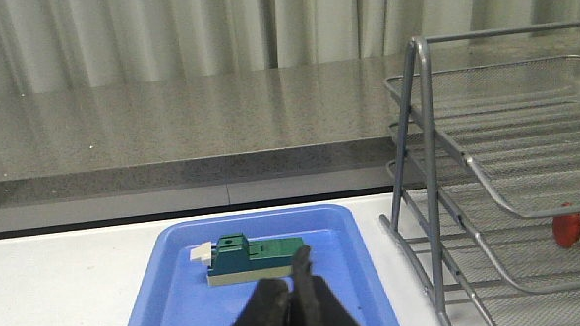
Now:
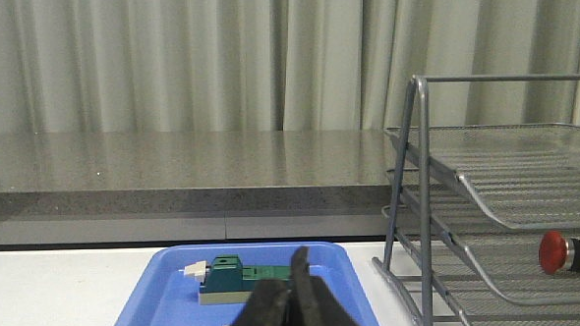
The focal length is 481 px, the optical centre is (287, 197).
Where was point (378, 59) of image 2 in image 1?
out of view
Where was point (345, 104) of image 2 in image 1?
[341, 31]
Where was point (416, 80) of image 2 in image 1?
[416, 42]
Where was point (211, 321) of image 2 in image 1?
[223, 305]
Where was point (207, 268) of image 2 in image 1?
[213, 249]
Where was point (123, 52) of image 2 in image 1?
out of view
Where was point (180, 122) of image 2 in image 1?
[169, 68]
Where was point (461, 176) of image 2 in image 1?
[469, 159]
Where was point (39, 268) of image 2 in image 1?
[47, 255]
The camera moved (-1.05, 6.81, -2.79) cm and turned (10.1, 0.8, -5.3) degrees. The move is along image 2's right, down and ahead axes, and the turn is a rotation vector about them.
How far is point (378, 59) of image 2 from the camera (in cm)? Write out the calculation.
In image 1: out of view, so can't triangulate
Depth ≈ 129.5 cm
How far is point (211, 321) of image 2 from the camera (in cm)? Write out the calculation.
In image 1: (223, 305)
Lens distortion: small
Without the rotation = (223, 305) rotated by (-10.1, -0.8, 5.3) degrees = (198, 392)
Parallax in y = 392 − 321 = 71 px
Pixels from centre = 392 − 197 = 195 px
Depth = (focal length × move down − pixels from centre × move ahead) ÷ parallax = (481 × 6.81 − 195 × (-2.79)) ÷ 71 = (3275.61 − (-544.05)) ÷ 71 = 3819.66 ÷ 71 = 53.8 cm
